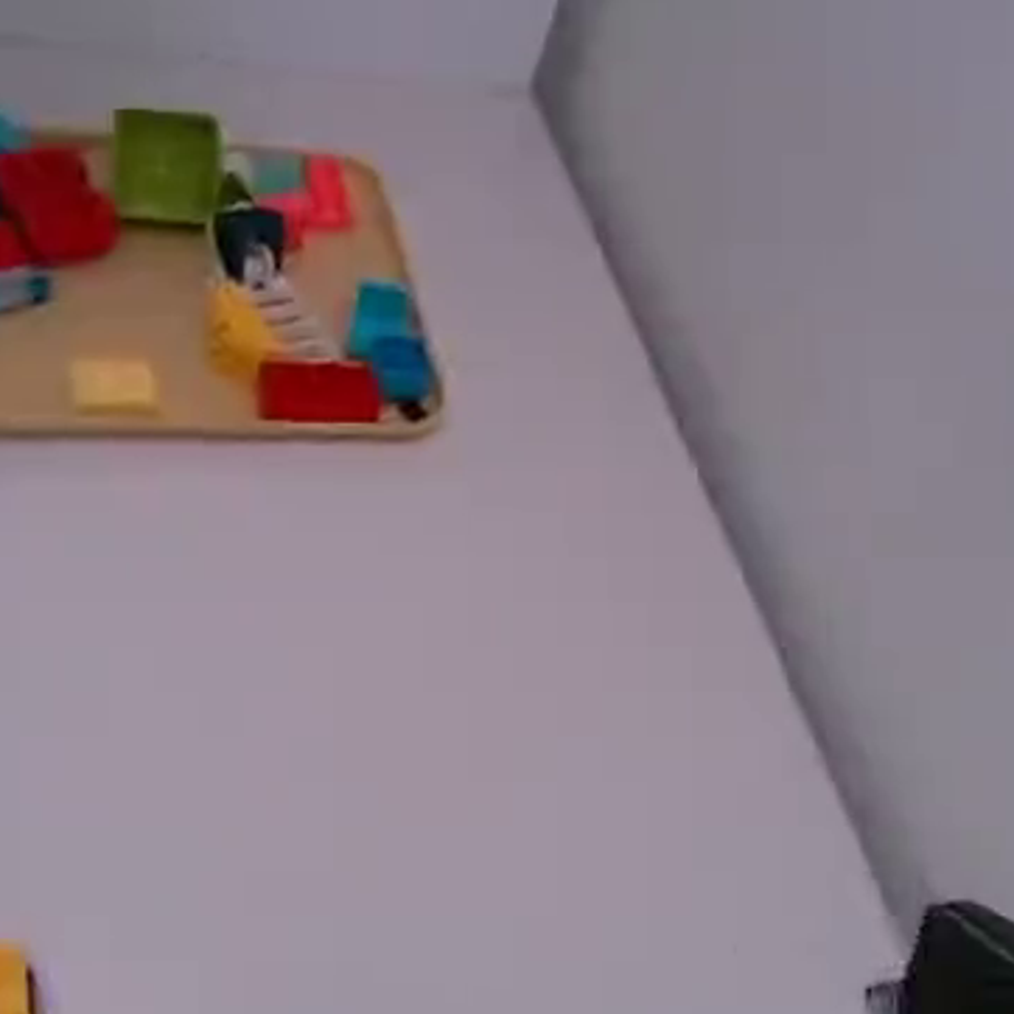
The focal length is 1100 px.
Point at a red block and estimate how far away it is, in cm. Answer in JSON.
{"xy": [301, 390], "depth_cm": 60.6}
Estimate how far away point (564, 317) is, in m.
0.728
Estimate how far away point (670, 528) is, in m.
0.631
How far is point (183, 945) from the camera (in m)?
0.432
